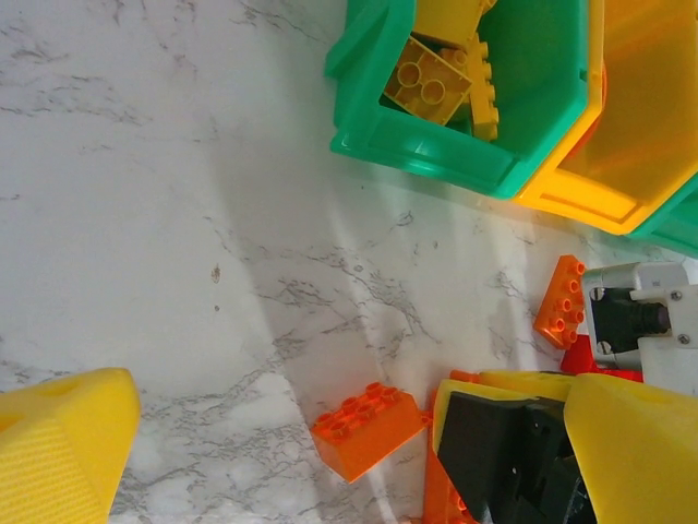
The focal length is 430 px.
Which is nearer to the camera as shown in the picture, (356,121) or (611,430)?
(611,430)

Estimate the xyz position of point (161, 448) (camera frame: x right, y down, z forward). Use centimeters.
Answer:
(-8.3, 8.4, 18.8)

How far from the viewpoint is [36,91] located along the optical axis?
7.00 inches

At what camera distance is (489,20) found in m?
0.284

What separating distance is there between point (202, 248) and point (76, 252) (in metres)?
0.052

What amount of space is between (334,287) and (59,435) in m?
0.168

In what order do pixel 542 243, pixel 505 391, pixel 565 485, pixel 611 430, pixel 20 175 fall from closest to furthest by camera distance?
pixel 611 430
pixel 565 485
pixel 20 175
pixel 505 391
pixel 542 243

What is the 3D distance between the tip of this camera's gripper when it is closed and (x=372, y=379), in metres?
0.150

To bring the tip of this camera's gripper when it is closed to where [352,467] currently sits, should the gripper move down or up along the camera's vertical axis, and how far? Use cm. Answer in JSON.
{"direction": "down", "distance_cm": 6.6}

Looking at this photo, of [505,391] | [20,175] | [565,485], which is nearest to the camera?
[565,485]

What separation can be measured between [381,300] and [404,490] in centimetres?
11.0

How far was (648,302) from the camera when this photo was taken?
16.1cm

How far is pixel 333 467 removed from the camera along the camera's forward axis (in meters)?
0.210

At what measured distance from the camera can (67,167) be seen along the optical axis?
0.180 m

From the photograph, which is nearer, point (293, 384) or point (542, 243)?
point (293, 384)

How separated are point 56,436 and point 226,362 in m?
0.135

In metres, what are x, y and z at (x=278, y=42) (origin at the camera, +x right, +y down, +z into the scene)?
(-0.037, -0.118, 0.231)

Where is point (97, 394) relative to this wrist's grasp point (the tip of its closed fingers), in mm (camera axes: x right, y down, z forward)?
(-49, -4, -14)

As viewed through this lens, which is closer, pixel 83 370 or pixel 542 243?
pixel 83 370

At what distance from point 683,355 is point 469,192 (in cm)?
15.8

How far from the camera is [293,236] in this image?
0.226m

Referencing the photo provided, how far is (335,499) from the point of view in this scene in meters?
0.224

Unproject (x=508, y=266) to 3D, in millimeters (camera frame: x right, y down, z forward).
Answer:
(112, 5, 296)

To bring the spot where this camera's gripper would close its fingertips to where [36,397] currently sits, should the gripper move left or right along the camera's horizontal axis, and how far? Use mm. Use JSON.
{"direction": "left", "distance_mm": 58}

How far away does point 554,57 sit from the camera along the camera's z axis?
0.765 feet

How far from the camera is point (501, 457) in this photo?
175mm

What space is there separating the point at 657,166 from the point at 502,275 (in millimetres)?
132
